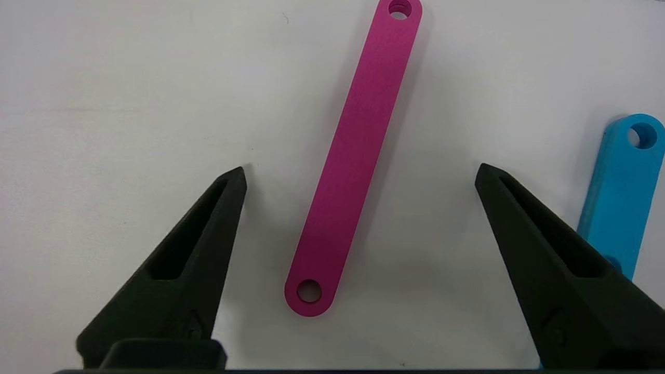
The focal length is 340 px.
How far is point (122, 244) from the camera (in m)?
0.13
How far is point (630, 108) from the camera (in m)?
0.13
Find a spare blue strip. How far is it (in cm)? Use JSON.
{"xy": [621, 192], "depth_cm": 12.0}
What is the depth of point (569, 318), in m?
0.08
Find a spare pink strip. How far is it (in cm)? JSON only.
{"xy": [353, 161], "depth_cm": 12.5}
